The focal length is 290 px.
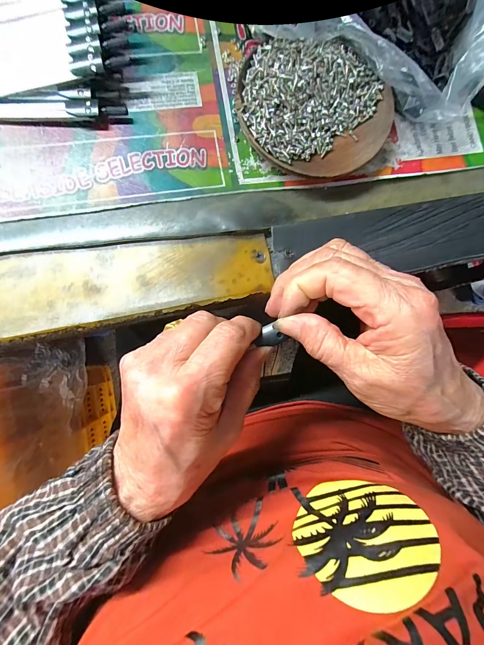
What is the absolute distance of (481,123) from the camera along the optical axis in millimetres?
243

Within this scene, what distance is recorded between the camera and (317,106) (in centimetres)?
21.1

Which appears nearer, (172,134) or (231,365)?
(231,365)

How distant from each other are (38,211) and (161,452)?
7.31 inches

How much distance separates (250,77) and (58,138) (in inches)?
5.75

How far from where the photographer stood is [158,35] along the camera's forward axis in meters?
0.222

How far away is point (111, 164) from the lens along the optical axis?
21.1cm

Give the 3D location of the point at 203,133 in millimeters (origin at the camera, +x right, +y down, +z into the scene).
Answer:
(-29, -144, 220)

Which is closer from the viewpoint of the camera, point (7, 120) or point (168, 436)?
point (168, 436)

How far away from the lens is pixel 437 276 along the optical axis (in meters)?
0.892

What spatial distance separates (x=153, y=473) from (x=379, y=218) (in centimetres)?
22.4

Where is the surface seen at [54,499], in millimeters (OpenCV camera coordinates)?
(-107, 102, 166)

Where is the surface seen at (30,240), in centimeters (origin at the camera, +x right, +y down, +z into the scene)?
(-14.4, -5.6, 19.7)

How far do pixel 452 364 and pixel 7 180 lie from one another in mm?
303

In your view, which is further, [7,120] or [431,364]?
[7,120]

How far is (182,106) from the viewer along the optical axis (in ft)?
0.723

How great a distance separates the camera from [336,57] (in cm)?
20.7

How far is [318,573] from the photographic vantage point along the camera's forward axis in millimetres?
153

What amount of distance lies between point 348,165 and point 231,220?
94mm

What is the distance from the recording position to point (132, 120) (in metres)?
0.217

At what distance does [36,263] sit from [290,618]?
0.833 feet
